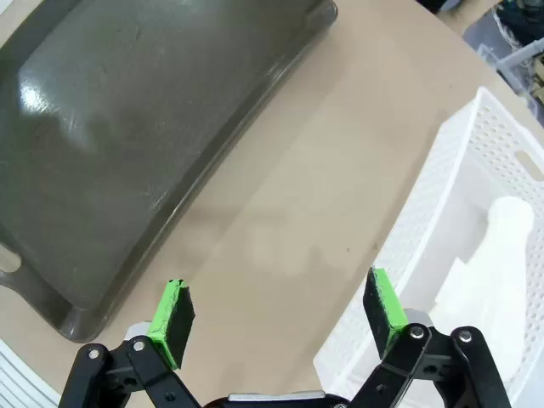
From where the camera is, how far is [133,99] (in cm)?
23.7

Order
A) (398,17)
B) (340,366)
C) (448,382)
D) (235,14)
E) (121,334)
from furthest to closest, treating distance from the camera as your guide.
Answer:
(398,17) → (235,14) → (121,334) → (340,366) → (448,382)

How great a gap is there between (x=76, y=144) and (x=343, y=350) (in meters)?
0.276

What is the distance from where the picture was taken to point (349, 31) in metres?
0.278

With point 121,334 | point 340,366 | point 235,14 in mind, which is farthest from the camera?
point 235,14

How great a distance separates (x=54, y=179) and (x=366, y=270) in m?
0.288

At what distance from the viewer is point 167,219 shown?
0.233 meters

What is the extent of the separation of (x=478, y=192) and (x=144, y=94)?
350 mm

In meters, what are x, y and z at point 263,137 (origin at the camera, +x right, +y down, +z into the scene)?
(-0.008, -0.064, 0.256)

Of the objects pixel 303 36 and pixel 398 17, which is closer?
pixel 303 36

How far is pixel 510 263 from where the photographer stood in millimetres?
215

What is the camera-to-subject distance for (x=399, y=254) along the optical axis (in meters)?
0.215

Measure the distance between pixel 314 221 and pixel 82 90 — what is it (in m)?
0.243

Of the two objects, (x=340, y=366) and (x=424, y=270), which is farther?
(x=424, y=270)

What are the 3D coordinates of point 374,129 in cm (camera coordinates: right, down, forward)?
(9.5, -7.7, 27.1)

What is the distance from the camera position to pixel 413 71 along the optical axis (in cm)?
28.5

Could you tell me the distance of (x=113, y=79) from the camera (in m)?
0.235

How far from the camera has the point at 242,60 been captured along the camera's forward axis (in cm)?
25.1

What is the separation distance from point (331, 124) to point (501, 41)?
1883 mm

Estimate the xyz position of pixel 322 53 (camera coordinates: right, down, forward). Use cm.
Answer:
(4.8, -15.5, 27.1)

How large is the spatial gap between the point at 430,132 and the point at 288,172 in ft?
0.511

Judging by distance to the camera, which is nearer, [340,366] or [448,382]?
[448,382]

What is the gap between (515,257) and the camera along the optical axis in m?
0.215
